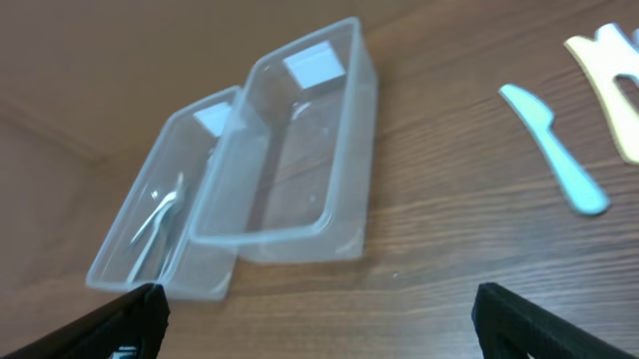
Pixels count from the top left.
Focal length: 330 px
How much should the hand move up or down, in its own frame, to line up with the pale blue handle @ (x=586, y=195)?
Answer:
Down: 51 millimeters.
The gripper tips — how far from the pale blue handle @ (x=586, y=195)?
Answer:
Approx. 278 millimeters.
